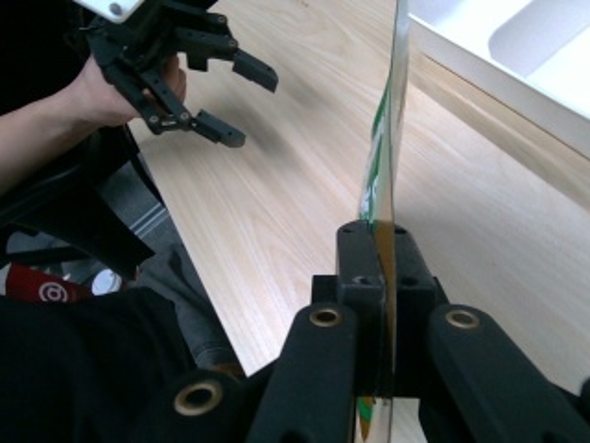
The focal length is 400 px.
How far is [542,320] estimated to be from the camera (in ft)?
0.731

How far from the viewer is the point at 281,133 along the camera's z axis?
1.297ft

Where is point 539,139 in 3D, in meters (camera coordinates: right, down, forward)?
(0.174, -0.059, 0.271)

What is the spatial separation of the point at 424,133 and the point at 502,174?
0.236 feet

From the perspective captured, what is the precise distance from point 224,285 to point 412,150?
191 millimetres

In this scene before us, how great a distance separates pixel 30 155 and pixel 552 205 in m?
0.486

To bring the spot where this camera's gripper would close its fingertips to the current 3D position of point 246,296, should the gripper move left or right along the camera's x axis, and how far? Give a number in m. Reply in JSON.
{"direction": "left", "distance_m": 0.057}

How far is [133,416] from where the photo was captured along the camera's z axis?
0.363 meters

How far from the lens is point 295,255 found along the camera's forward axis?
32.4cm

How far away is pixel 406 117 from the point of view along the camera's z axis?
0.334 m

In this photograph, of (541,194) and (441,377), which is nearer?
(441,377)

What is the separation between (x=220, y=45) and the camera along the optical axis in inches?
13.16

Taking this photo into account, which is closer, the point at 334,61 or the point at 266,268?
the point at 266,268

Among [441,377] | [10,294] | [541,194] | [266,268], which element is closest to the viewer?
[441,377]

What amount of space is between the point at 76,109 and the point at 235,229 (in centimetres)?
19.0

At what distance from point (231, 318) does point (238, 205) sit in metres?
0.105

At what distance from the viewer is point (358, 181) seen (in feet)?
1.074

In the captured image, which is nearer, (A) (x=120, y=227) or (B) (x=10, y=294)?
(A) (x=120, y=227)

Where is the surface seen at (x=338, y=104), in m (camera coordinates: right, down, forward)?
(0.042, -0.111, 0.378)

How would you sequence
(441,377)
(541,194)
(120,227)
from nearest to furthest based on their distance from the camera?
(441,377) < (541,194) < (120,227)

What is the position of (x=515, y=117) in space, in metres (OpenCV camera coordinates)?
(0.166, -0.078, 0.287)

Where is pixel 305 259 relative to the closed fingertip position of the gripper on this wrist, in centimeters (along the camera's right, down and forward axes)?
(-1.0, 2.3, 20.7)

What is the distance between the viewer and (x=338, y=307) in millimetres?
74

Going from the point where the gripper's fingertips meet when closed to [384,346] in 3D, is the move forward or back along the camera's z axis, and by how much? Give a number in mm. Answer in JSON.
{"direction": "back", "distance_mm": 34}

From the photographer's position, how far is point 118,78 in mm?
312

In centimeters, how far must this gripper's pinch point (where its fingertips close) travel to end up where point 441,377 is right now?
5.3

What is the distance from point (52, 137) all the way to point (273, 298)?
29.0 centimetres
